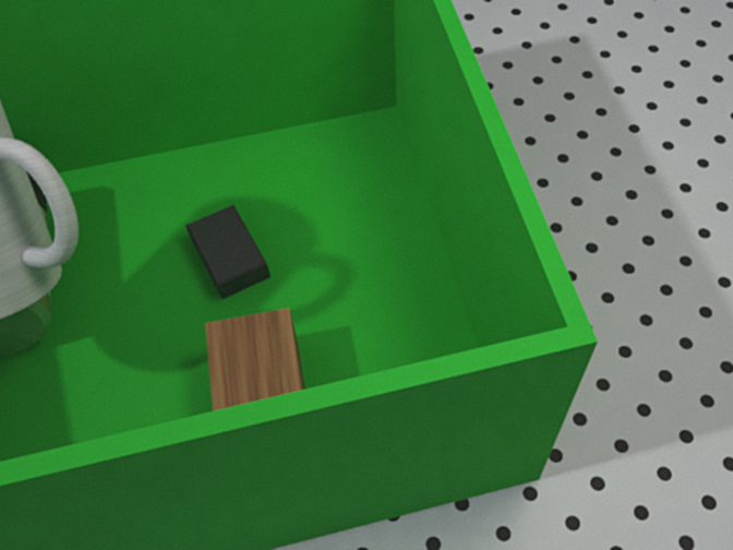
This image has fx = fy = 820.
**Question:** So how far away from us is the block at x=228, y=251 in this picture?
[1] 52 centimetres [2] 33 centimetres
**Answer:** 1

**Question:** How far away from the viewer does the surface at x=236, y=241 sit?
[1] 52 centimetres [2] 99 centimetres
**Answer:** 1

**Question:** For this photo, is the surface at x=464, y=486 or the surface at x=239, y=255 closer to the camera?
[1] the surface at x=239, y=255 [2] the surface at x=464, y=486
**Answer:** 2

